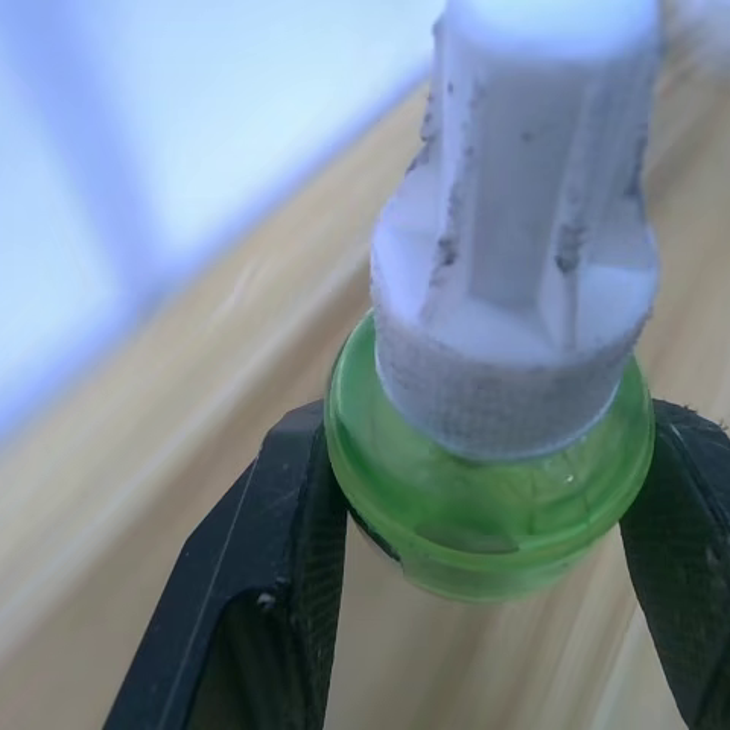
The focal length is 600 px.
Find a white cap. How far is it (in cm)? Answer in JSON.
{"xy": [508, 320], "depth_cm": 5.4}
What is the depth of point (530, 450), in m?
0.060
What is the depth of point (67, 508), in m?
0.187
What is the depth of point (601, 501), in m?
0.066
